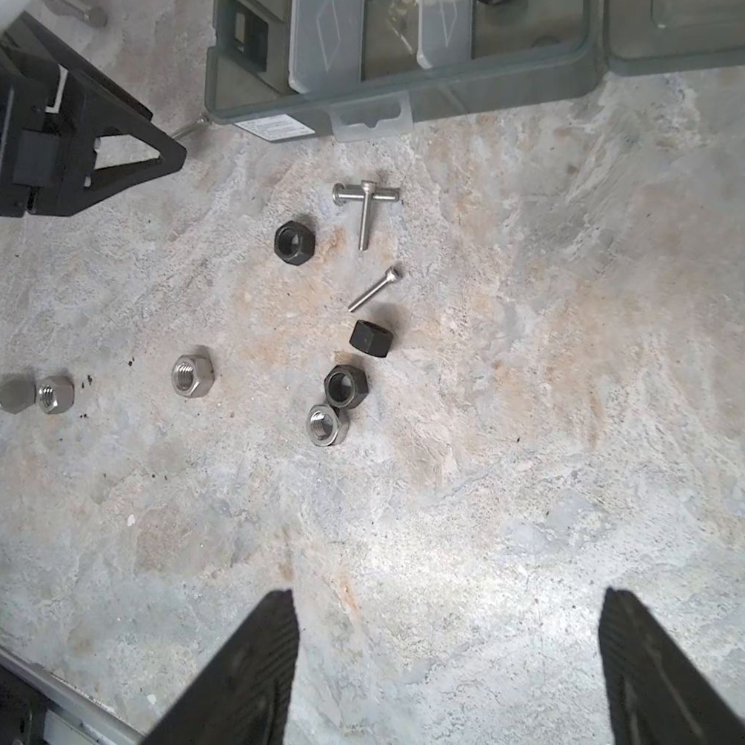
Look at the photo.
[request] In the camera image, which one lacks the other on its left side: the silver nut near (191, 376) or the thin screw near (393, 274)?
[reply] The silver nut.
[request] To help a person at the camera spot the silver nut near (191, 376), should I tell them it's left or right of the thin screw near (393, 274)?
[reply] Left.
